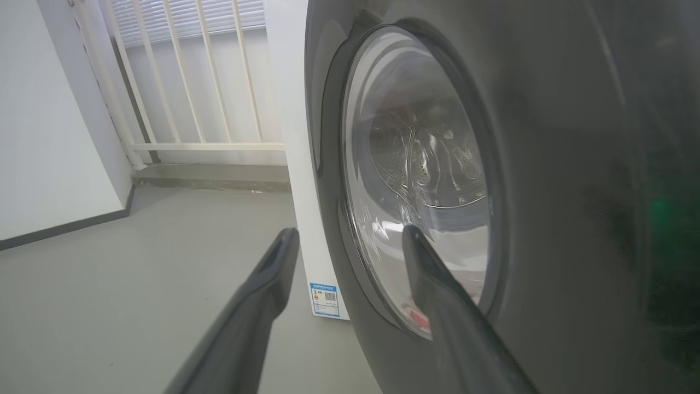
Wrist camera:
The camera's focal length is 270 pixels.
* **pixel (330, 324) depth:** 669 millimetres.
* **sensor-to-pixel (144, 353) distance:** 621 millimetres.
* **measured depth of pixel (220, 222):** 1142 millimetres.
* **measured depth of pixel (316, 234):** 554 millimetres.
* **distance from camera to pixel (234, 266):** 880 millimetres.
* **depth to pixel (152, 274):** 883 millimetres.
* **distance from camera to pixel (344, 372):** 556 millimetres.
